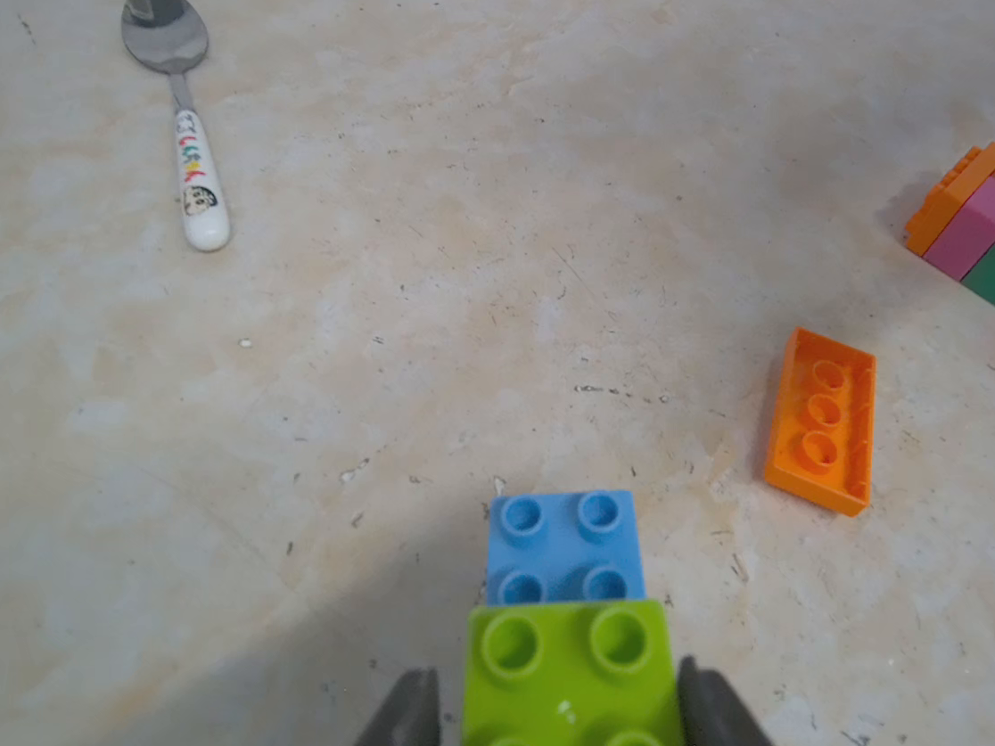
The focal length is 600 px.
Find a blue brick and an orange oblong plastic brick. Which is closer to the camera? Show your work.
Blue brick: at (561, 541), depth ~ 11.3 cm
Orange oblong plastic brick: at (822, 411), depth ~ 21.5 cm
Compare the depths: 11.3 < 21.5
Closer to the camera: blue brick
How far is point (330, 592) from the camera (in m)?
0.164
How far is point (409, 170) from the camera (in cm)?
27.0
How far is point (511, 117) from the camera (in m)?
0.303
